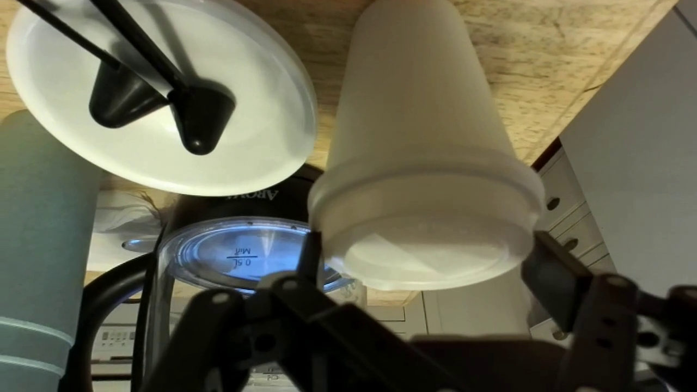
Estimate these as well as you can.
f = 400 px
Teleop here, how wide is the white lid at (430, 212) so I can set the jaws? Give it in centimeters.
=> 7.8 centimeters.
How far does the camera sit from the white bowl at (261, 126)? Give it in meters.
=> 0.247 meters.
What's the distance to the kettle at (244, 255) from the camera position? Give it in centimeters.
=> 29.7 centimeters.
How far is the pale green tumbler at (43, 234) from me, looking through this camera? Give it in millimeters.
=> 215 millimeters.
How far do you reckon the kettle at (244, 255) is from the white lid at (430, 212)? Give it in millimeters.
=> 208 millimeters.
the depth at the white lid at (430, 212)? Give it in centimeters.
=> 12.1 centimeters.
